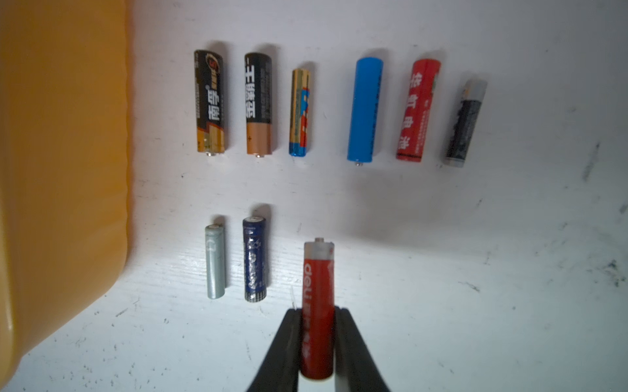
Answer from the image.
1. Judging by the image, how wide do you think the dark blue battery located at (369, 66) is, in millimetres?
Somewhere near 13 mm.
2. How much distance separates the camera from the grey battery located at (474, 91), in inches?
Its depth is about 4 in.
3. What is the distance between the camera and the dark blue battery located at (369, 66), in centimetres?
Approximately 11 cm.
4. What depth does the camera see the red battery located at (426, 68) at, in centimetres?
11 cm, roughly.
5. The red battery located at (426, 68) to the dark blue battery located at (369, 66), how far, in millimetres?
roughly 27 mm
